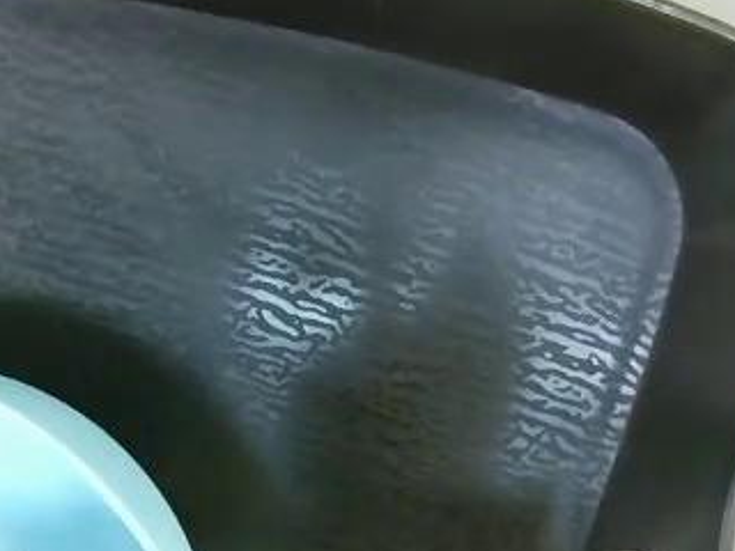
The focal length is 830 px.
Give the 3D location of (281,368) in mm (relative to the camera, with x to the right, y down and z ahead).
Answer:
(-17, 19, 167)

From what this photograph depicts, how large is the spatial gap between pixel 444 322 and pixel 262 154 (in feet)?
0.160

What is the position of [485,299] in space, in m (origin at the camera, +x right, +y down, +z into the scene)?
(0.024, 0.005, 0.165)

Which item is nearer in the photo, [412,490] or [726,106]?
[726,106]

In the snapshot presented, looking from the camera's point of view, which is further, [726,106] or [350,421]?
[350,421]

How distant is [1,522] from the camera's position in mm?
141

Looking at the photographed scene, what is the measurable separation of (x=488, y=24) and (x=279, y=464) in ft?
0.318

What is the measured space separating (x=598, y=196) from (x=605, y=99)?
0.019 metres

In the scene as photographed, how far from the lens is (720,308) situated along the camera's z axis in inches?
6.04

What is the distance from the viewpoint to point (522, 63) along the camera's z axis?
0.155m

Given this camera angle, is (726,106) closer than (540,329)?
Yes

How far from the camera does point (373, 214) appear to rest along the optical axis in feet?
0.540

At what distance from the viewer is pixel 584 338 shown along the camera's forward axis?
165 mm

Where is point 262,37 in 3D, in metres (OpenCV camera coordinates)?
(-0.020, -0.048, 0.162)

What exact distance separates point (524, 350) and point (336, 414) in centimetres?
4.0

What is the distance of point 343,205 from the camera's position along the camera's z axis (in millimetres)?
164

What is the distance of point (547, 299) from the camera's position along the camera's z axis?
165 mm

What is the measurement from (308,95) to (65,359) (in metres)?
0.075

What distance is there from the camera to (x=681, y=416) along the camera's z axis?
0.516 feet

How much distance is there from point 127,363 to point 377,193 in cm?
6.3

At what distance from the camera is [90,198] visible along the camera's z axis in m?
0.166
